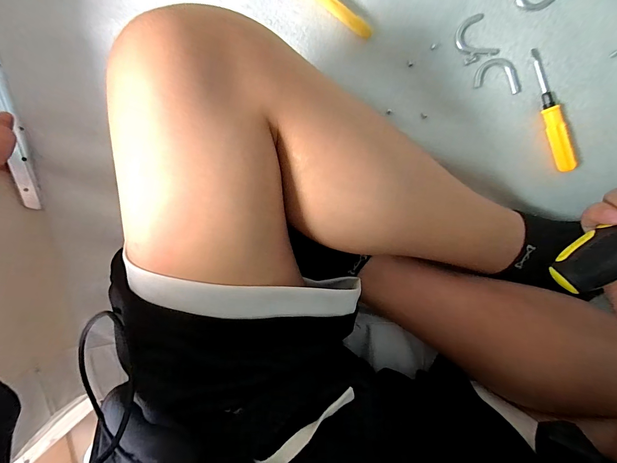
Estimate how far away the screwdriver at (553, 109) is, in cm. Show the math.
Edge pixels: (533, 48), (569, 172)
Actual span across the line of sight ≈ 13.3 cm
Apparent span = √((569 - 533)² + (172 - 48)²) = 129 px
Focal length ≈ 310 px
Depth = focal length × actual span / apparent span = 310 × 13.3 / 129 = 32.0 cm
